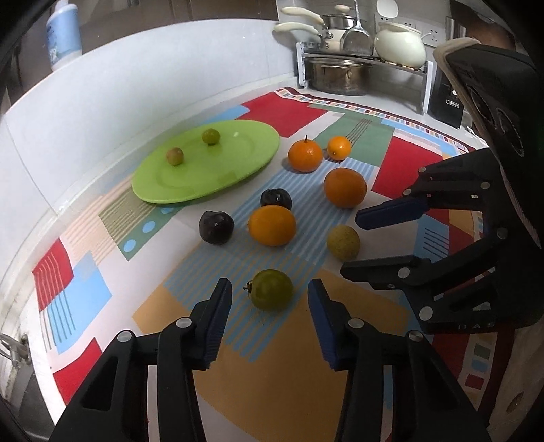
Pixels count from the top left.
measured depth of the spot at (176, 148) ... 26.5 cm.
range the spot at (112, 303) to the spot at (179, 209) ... 12.5 cm.
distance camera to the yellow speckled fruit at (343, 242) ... 14.1 cm.
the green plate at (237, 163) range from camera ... 25.4 cm.
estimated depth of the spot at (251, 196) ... 21.6 cm.
